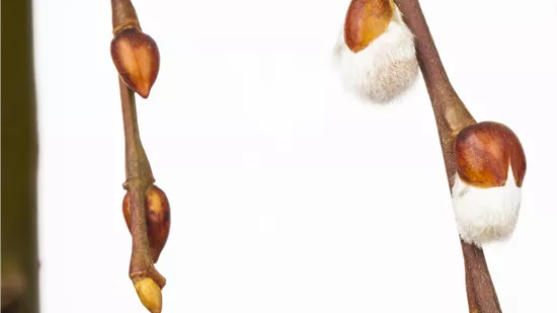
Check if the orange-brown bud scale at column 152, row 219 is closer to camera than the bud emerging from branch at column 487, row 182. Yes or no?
No
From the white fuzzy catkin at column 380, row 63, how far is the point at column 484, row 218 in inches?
0.8 inches
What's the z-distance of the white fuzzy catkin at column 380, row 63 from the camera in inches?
5.4 inches
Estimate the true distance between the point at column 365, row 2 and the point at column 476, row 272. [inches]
1.2 inches
